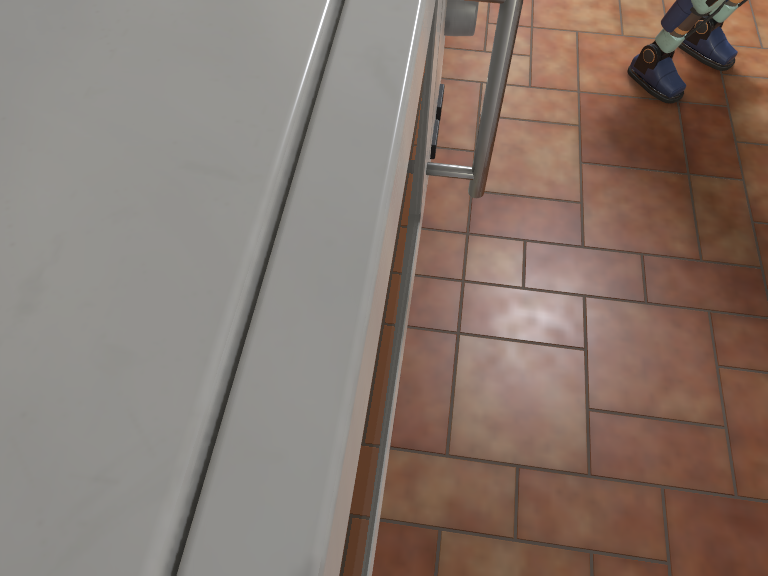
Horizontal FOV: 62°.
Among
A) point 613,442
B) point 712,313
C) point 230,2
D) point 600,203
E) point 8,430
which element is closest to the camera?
point 8,430

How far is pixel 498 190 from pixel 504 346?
47.9cm

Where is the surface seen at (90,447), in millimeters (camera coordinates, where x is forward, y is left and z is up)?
(136, 63, -34)

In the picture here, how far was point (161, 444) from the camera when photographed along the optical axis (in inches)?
5.38

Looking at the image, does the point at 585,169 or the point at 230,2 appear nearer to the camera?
the point at 230,2

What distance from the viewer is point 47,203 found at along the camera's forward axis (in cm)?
17.2

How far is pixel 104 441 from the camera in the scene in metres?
0.137

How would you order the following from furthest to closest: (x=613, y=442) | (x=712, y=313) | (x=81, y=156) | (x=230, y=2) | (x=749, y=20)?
(x=749, y=20) > (x=712, y=313) > (x=613, y=442) > (x=230, y=2) > (x=81, y=156)

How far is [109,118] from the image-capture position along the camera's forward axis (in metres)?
0.190

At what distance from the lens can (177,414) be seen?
0.460 feet

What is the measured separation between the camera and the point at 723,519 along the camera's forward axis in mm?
1285

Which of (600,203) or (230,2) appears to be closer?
(230,2)

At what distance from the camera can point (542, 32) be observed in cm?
211.6

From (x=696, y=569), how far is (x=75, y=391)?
4.544 feet

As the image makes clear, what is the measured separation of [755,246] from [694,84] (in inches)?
24.43

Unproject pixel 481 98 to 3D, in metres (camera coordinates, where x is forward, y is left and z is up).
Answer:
(1.945, -0.297, 0.578)

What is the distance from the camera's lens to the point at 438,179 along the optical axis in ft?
5.804

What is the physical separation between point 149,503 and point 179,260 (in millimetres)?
60

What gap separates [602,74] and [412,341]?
1129mm

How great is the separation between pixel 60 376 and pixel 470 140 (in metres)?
1.792

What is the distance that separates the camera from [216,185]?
0.576ft

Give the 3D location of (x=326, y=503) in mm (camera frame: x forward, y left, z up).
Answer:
(132, 12, -45)
